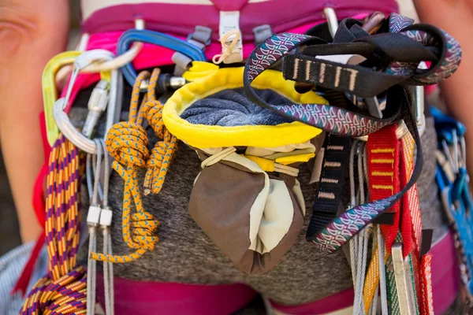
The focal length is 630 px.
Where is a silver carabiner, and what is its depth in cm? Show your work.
Position in the image: (111, 105)
Endpoints: (76, 146), (106, 50)
Apparent span = √((106 − 76)² + (146 − 50)²) = 101 px
Actual span ≈ 10.2 cm
Depth = focal length × actual span / apparent span = 630 × 10.2 / 101 = 63.6 cm
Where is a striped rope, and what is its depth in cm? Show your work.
Position in the image: (134, 159)
Endpoints: (131, 260), (148, 72)
Apparent span = √((148 − 131)² + (260 − 72)²) = 189 px
Actual span ≈ 18.2 cm
Depth = focal length × actual span / apparent span = 630 × 18.2 / 189 = 60.7 cm
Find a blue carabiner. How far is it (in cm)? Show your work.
Position in the image: (155, 41)
Endpoints: (117, 49), (198, 47)
Apparent span = √((198 − 117)² + (49 − 47)²) = 81 px
Actual span ≈ 8.3 cm
Depth = focal length × actual span / apparent span = 630 × 8.3 / 81 = 64.6 cm
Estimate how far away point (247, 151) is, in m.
0.57
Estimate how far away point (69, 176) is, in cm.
65.1
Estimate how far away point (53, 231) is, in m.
0.65
